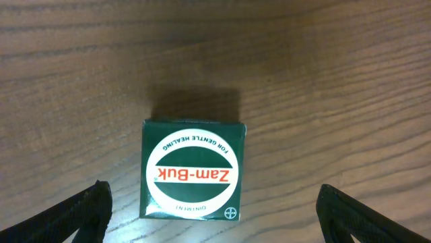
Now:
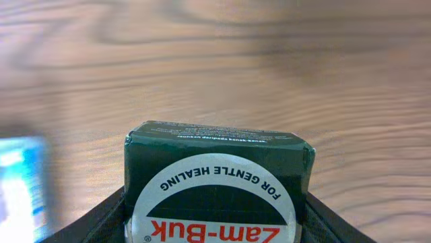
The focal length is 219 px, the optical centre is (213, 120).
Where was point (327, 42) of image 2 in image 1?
[131, 31]
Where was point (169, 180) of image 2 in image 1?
moved
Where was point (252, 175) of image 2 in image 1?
moved
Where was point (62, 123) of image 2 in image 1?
out of view
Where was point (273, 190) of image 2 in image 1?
moved
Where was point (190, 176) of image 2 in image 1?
moved
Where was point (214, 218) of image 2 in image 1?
moved
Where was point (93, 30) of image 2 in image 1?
out of view
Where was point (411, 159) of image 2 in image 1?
[253, 171]
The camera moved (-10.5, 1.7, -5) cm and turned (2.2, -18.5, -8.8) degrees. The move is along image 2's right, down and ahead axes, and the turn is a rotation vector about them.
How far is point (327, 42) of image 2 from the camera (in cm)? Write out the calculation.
In image 1: (131, 31)
Lens distortion: small
Corrected for the turn = (131, 31) rotated by (-2.2, 18.5, 8.8) degrees = (218, 40)
Shift in x = 218 - 327 = -109 px
Pixels from centre = 218 - 213 = 5 px
Depth = (focal length * move right - pixels from centre * move ahead) / shift = (219 * (-10.5) - 5 * (-5)) / (-109) = (-2299.5 - (-25)) / (-109) = -2274.5 / (-109) = 20.9 cm
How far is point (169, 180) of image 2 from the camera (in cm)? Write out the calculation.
In image 1: it moved, so can't triangulate
Depth: about 6.9 cm
